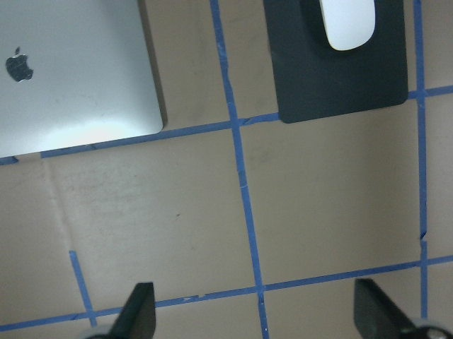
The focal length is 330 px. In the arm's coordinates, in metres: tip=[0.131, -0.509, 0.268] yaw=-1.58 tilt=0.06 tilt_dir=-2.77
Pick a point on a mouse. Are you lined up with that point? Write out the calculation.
Mouse: pixel (350, 19)
Spot straight below the gripper: (232, 178)
Error right in the image ≈ 0.135 m
Error up in the image ≈ 0.187 m
Image right, in the arm's axes = (cos(yaw), sin(yaw)) = (cos(-1.58), sin(-1.58)) = (-0.009, -1.000)
Image up, in the arm's axes = (-sin(yaw), cos(yaw)) = (1.000, -0.009)
Move = error right * image right + error up * image up = 0.135 * (-0.009, -1.000) + 0.187 * (1.000, -0.009) = (0.186, -0.137) m
New position = tip + move = (0.131, -0.509) + (0.186, -0.137) = (0.317, -0.646) m
Length of the move = sqrt(0.186^2 + (-0.137)^2) = 0.231 m
Lined up (within 0.02 m)? 0.231 >= 0.02, so no
